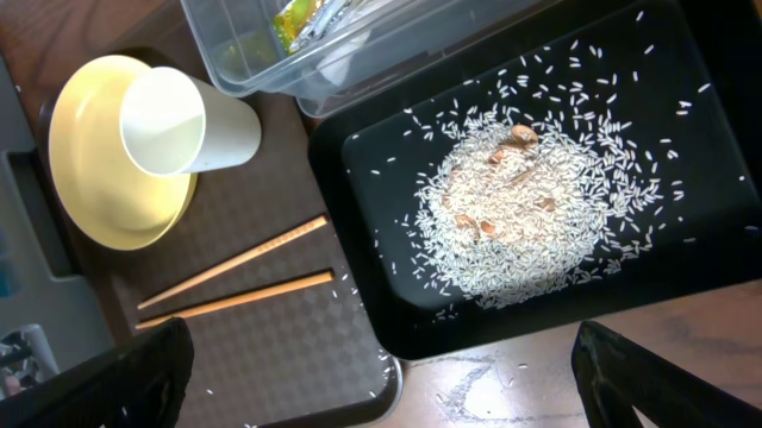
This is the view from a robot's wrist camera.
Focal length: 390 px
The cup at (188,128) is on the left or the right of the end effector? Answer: From what I can see, left.
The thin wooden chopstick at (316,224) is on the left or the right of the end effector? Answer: From what I can see, left.
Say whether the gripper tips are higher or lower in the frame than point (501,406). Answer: The gripper tips are higher in the frame.
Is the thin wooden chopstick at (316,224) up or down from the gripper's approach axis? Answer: You'd move down.
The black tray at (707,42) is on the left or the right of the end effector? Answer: From what I can see, right.
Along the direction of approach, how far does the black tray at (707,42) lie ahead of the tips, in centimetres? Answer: 18.5 centimetres along the approach axis.
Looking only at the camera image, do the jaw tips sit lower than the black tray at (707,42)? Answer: Yes.
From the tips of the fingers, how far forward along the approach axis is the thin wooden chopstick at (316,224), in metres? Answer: Still 0.223 metres.
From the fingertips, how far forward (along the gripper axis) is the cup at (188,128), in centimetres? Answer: 22.3 centimetres ahead.
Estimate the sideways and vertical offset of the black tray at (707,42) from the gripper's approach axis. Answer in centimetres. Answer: It's 20.0 centimetres to the right and 6.8 centimetres up.
